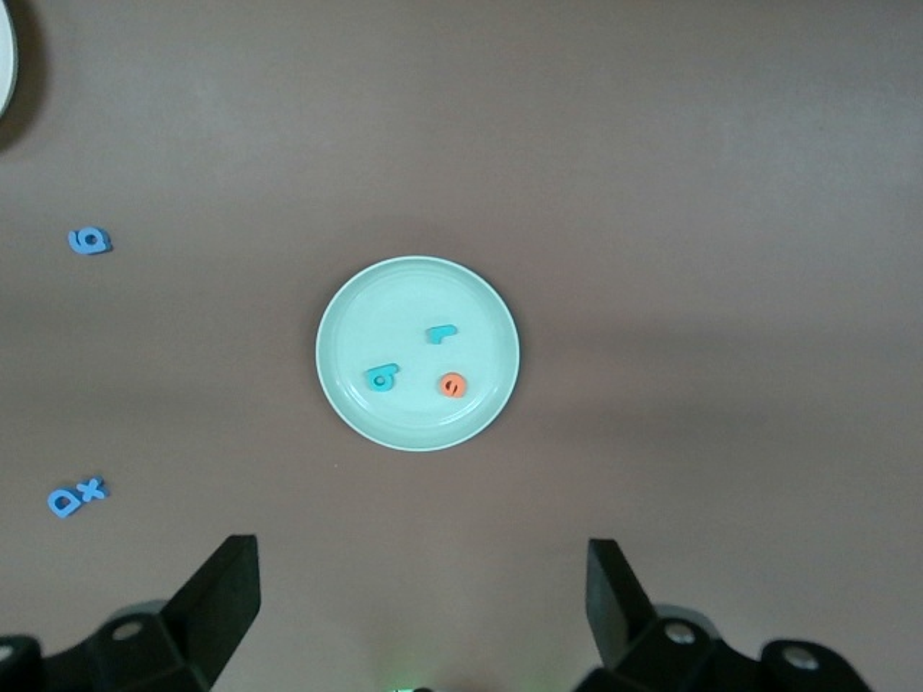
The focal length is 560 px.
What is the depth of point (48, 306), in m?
0.552
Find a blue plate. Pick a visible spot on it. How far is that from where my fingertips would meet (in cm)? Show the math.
Where the fingertips would meet: pixel (428, 551), depth ≈ 16.4 cm
Blue plate: pixel (418, 342), depth ≈ 56.4 cm
Ahead = object depth - fingertip depth = 56.4 - 16.4 = 40.0 cm
Right of the fingertips ≈ -3.6 cm
Down from the fingertips ≈ -6.6 cm
Total distance = sqrt(ahead^2 + right^2 + down^2) = sqrt(40.0^2 + (-3.6)^2 + (-6.6)^2) = 40.7 cm
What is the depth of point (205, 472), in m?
0.602
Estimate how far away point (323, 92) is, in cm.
50.9
